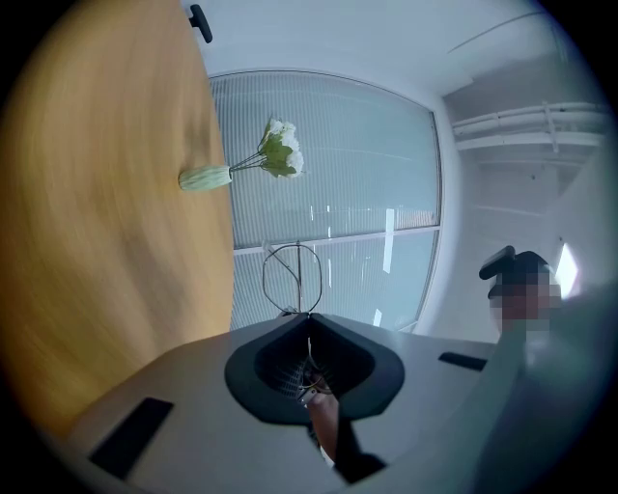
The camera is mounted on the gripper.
line length pixel 263,124 to the vase at 204,178 (inches): 25
pixel 430,313 depth beyond the vase at 204,178 (inches): 47
pixel 184,254 vs pixel 366,319 nearer: pixel 184,254
